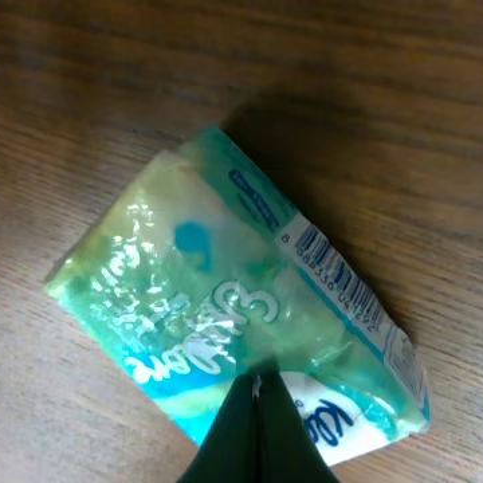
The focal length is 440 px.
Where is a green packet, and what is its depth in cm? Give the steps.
Position in the image: (205, 283)
Edge pixels: (121, 198), (368, 451)
Apparent size = sqrt((368 - 121)^2 + (451 - 198)^2) = 354 px
Real size: about 7.5 cm
Distance = focal length * real size / apparent size = 440 * 7.5 / 354 = 9.3 cm
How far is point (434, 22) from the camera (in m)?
0.079
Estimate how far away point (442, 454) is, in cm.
11.2
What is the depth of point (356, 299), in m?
0.095
